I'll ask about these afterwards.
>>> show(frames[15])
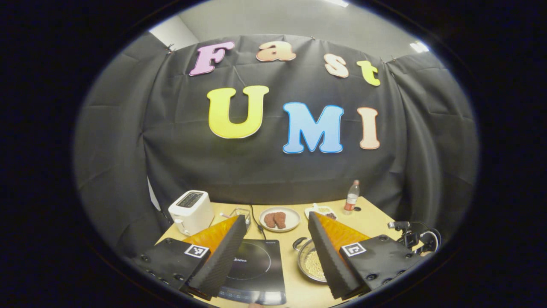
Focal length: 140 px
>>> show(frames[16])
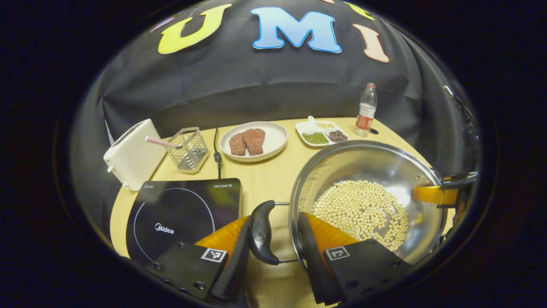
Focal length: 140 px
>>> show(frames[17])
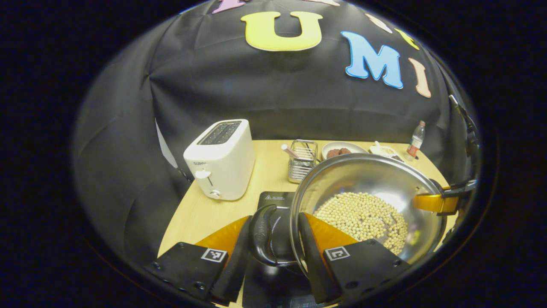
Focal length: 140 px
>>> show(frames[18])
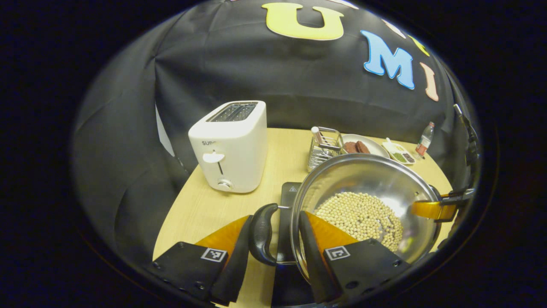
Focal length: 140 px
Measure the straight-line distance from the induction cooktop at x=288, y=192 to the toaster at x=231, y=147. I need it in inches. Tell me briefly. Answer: Around 5.7 inches.
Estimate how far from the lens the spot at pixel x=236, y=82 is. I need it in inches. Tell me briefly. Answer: Around 17.6 inches.
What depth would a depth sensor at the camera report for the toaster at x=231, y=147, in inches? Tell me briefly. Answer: Somewhere near 8.7 inches.
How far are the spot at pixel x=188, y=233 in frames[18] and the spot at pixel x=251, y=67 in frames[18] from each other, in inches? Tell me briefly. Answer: I get 24.2 inches.
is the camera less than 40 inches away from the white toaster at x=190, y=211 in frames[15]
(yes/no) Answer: Yes
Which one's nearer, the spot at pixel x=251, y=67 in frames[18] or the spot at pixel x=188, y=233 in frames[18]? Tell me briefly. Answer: It's the spot at pixel x=188, y=233 in frames[18].
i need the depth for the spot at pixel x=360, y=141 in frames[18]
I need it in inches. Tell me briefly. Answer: I'd say 18.4 inches.
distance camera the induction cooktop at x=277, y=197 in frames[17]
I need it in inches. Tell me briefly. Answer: 12.3 inches, roughly.
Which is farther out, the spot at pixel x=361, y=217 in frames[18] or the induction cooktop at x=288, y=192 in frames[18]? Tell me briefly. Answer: The induction cooktop at x=288, y=192 in frames[18] is deeper.
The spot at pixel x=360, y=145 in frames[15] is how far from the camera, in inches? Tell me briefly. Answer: I'd say 29.4 inches.
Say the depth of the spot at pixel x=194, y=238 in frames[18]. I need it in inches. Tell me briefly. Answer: Maybe 7.9 inches.
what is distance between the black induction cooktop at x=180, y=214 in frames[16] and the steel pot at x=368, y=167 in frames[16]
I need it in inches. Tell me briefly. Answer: About 14.4 inches apart.
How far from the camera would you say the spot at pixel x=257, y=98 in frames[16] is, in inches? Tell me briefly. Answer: About 19.2 inches from the camera.
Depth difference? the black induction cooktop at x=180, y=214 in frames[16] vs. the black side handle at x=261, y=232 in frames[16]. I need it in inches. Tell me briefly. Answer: The gap is 2.8 inches.
